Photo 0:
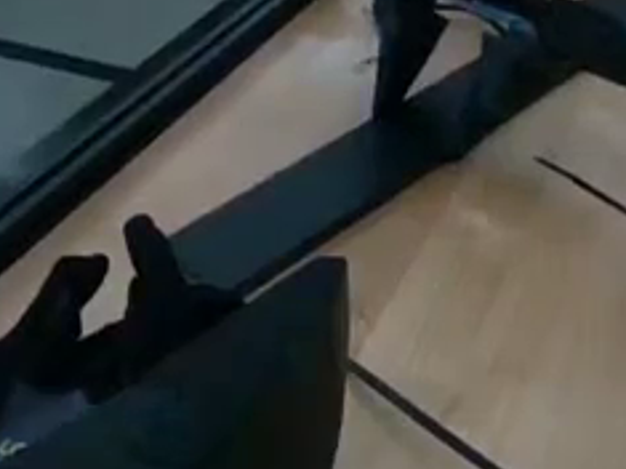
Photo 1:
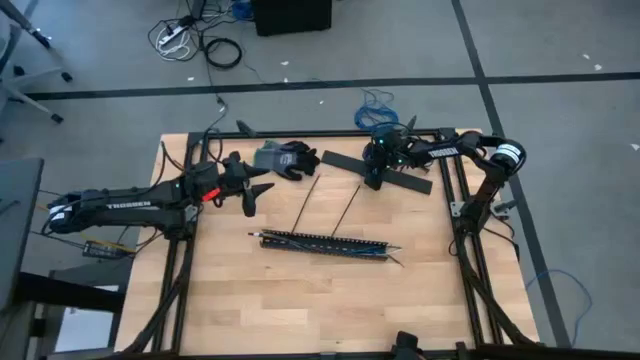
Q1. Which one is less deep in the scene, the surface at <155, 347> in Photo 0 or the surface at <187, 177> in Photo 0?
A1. the surface at <155, 347> in Photo 0

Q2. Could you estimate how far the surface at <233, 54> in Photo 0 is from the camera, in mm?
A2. 540mm

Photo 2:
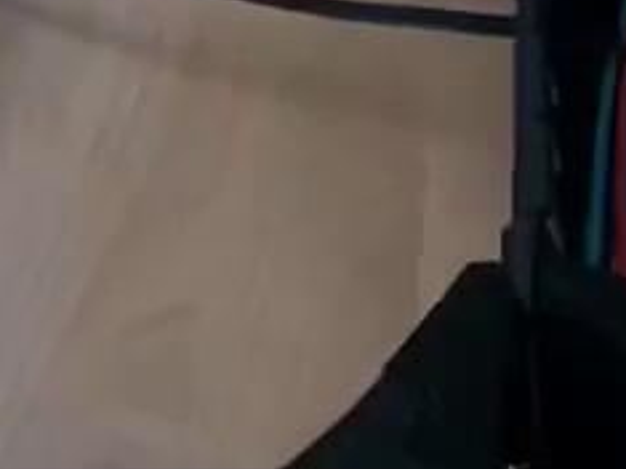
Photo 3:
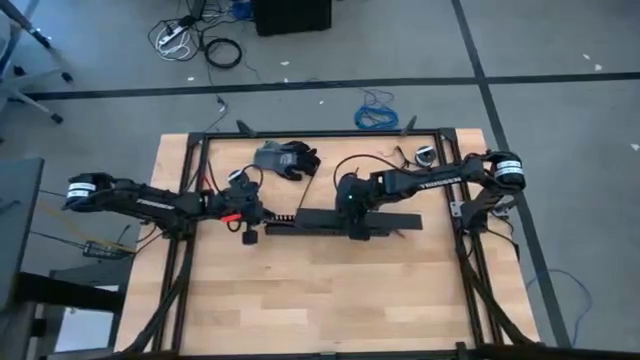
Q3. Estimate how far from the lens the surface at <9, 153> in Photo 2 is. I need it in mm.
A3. 209mm

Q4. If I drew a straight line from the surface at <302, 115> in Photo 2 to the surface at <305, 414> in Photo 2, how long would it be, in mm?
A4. 66mm

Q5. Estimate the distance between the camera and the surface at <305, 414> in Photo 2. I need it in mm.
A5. 156mm

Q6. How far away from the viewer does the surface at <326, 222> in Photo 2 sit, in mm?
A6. 175mm

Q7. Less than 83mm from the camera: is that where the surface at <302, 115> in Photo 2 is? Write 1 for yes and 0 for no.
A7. 0

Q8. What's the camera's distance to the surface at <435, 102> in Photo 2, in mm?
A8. 181mm

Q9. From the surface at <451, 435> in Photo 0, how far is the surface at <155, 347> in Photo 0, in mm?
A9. 112mm

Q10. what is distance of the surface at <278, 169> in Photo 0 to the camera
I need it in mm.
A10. 461mm

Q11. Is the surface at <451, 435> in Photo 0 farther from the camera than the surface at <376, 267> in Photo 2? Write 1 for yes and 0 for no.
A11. 1

